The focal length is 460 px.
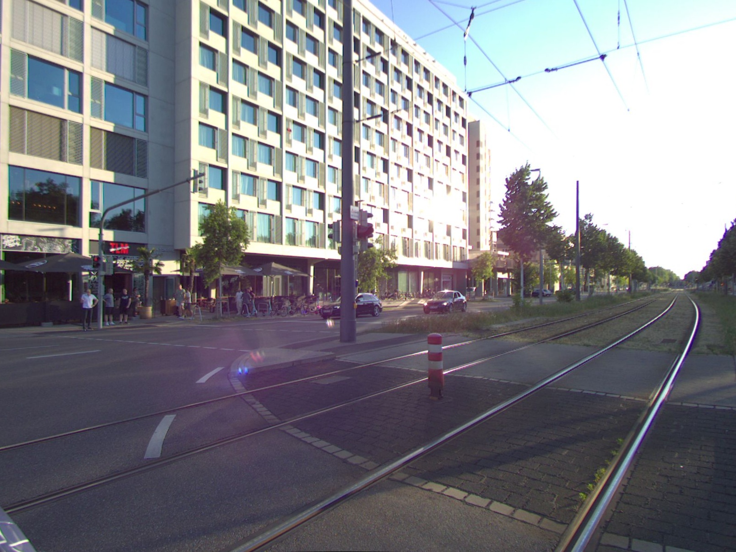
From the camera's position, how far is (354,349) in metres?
10.3

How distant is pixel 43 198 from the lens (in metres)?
68.7

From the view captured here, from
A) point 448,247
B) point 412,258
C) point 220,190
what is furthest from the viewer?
point 448,247

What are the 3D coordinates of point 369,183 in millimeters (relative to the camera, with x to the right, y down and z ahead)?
(97, -9828, 50205)

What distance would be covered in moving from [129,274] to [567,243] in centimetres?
3064

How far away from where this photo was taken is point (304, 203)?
136ft

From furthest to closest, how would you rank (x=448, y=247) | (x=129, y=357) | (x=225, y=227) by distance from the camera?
(x=448, y=247) > (x=225, y=227) > (x=129, y=357)

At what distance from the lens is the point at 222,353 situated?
1060cm

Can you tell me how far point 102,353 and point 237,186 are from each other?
2561cm

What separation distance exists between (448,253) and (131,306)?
1943 inches

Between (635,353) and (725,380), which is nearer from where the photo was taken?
(725,380)

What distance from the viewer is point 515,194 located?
2515cm

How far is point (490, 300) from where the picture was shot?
203ft

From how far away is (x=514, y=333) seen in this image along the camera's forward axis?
48.5 ft

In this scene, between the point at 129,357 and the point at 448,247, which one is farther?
the point at 448,247

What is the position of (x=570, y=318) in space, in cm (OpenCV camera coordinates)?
(974, 196, 2264)

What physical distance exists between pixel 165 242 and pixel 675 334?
2963 cm

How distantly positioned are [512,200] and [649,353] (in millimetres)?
16085

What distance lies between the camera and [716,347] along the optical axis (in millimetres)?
10842

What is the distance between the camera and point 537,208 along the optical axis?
2416cm

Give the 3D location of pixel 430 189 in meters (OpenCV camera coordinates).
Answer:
(8.48, -11.49, 62.91)

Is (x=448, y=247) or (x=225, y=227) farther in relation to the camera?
(x=448, y=247)

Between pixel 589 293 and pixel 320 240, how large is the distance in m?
24.6
